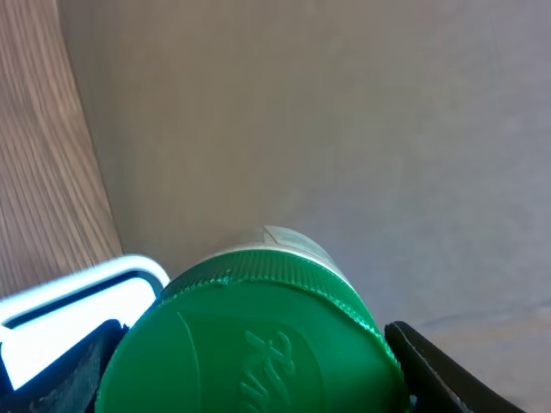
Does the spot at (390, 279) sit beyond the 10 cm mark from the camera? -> yes
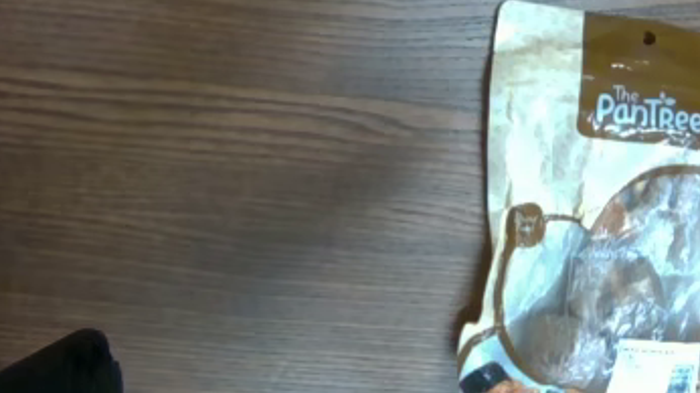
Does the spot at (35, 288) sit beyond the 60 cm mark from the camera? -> no
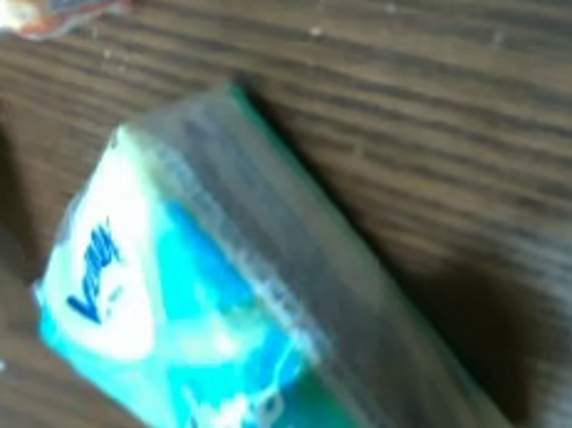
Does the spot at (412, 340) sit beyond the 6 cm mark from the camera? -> yes
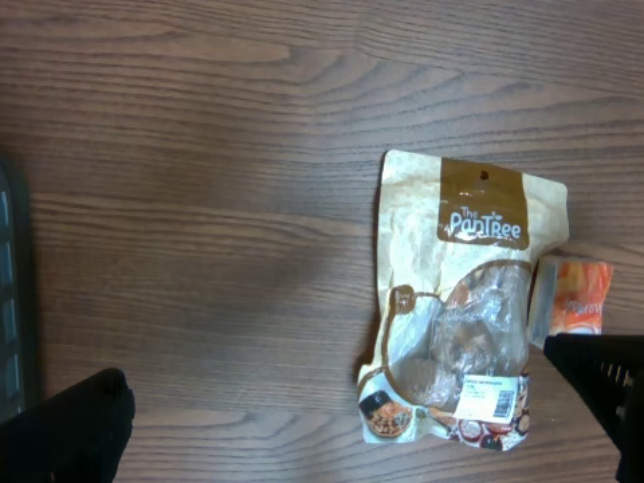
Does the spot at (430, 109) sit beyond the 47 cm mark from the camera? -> no
